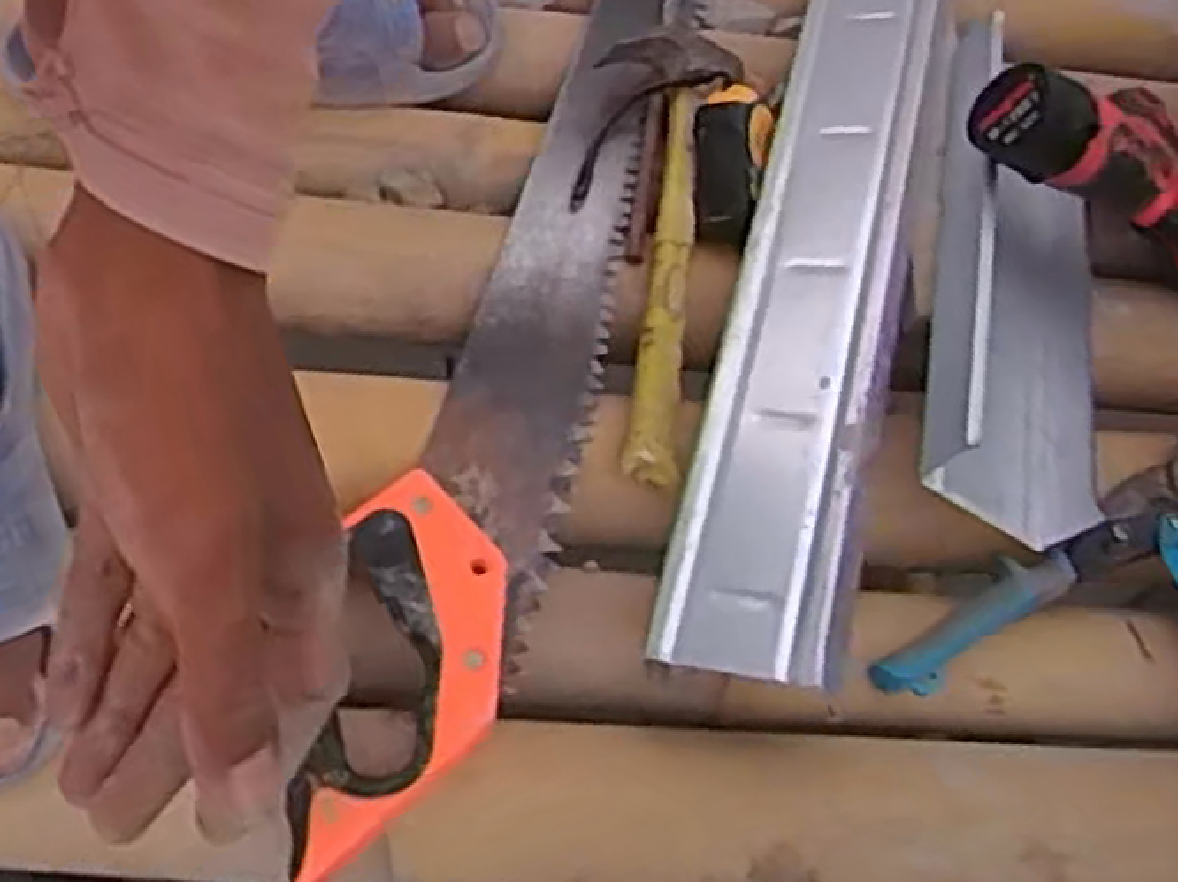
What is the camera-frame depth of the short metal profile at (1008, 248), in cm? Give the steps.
Opposite edges: (994, 12), (1015, 538)
Actual size across the view ≈ 27.7 cm
Size in pixels = √((1015 - 994)² + (538 - 12)²) = 526 px
Focal length ≈ 1290 px
Distance from the camera = focal length · actual size / size in pixels = 1290 · 27.7 / 526 = 67.9 cm
